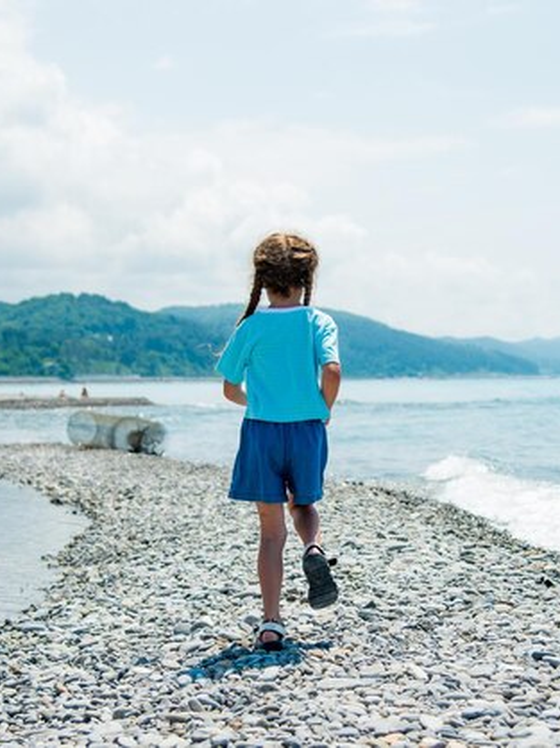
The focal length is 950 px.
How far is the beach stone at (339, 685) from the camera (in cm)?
609.0
